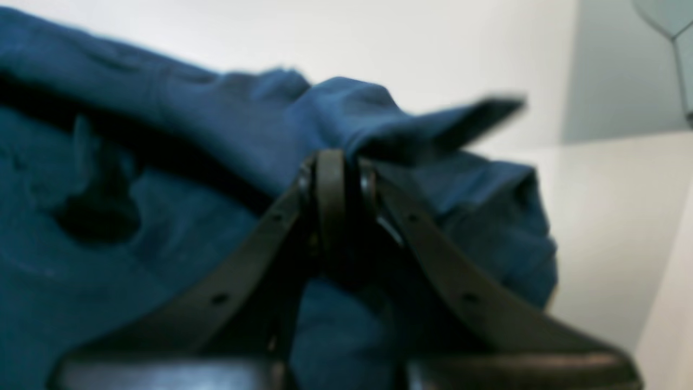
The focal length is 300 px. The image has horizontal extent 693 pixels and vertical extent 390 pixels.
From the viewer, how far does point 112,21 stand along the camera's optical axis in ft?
0.62

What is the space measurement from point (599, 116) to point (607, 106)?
14mm

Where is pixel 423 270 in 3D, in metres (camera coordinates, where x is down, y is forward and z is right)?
(0.016, 0.064, 0.017)

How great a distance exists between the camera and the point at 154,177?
0.17m

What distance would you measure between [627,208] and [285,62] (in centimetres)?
26.9

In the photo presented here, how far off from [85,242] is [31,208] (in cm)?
3.4

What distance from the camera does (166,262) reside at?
15.6 cm

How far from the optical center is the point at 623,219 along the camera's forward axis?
213mm

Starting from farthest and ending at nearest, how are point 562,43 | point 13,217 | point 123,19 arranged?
1. point 562,43
2. point 123,19
3. point 13,217

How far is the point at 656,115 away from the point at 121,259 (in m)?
0.40

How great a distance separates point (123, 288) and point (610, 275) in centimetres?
29.9

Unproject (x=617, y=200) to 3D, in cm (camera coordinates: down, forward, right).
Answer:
(0.3, 21.6, 19.9)

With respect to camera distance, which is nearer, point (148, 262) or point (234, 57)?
point (148, 262)

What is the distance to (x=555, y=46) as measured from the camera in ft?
0.80

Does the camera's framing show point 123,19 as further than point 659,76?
No

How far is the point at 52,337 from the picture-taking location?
14.2 centimetres

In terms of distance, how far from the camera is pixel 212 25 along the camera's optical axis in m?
0.20

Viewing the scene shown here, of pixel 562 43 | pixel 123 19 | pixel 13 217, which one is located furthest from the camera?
pixel 562 43

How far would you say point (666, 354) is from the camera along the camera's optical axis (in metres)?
0.19

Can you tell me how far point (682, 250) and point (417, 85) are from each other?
0.757 ft

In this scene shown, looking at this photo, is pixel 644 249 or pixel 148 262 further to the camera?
pixel 644 249

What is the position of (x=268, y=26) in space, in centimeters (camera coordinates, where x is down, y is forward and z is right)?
(-11.8, 20.7, -5.5)

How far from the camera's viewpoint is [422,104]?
0.21 metres
